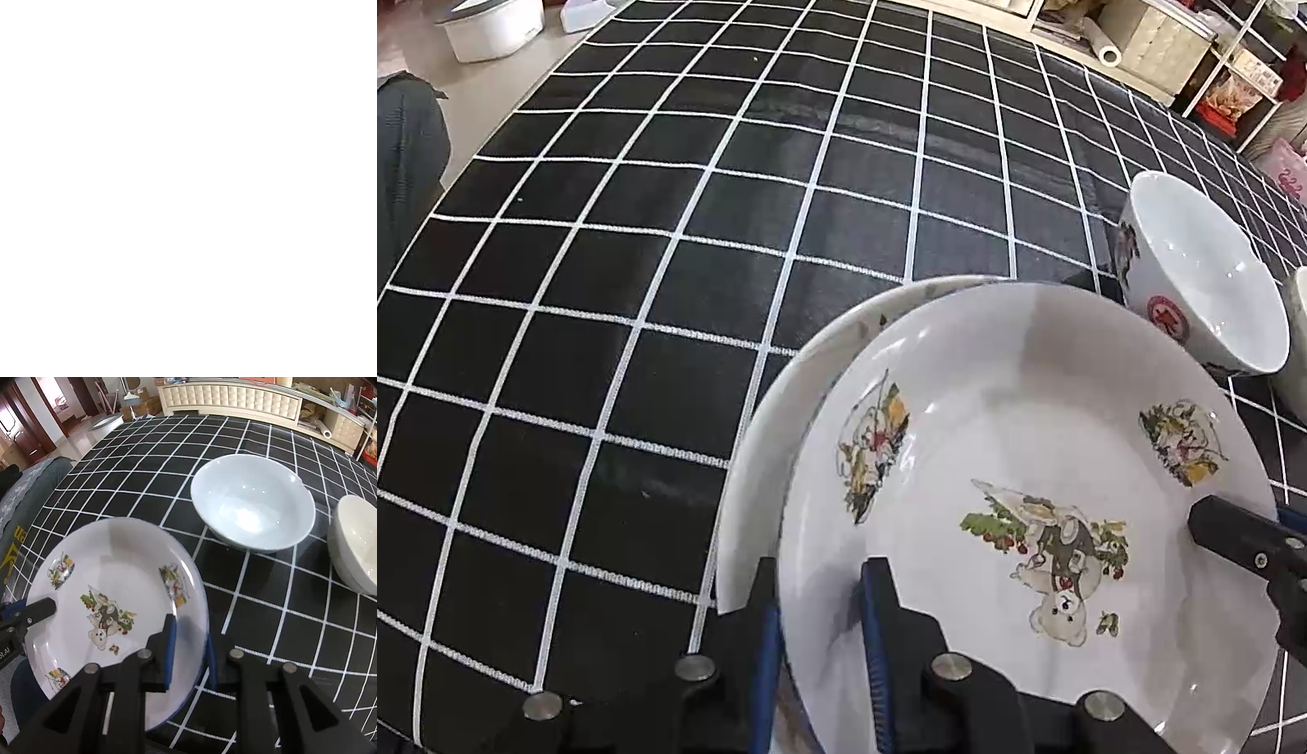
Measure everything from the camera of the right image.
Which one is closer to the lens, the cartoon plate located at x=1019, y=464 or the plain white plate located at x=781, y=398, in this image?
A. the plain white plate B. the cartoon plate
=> A.
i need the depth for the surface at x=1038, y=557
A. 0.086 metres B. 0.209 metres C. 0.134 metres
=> C.
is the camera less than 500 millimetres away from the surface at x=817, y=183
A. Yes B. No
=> A.
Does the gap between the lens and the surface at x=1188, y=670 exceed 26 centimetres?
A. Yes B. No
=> B.
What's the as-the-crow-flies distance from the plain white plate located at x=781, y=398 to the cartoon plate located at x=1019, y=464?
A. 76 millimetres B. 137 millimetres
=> A.
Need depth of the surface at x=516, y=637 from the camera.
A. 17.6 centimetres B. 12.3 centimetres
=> B.
